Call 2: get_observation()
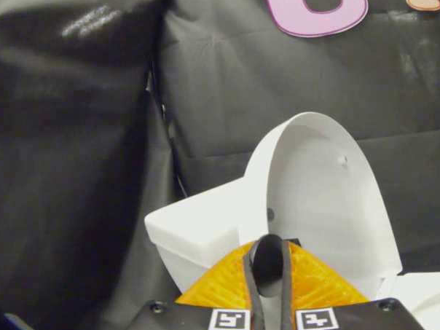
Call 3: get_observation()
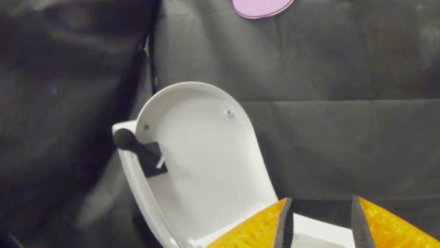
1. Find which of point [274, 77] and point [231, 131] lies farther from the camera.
point [274, 77]
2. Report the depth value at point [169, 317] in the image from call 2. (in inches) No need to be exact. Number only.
3
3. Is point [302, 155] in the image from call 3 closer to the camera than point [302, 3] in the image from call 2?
No.
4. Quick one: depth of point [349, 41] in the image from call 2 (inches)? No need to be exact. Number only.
17
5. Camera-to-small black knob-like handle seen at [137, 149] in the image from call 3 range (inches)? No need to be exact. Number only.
19
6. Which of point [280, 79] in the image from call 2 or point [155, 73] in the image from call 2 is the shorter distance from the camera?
point [280, 79] in the image from call 2
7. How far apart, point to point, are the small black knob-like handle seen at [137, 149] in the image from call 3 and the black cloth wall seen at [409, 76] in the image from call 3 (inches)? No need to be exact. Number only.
28
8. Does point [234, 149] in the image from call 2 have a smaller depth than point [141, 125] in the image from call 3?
No.
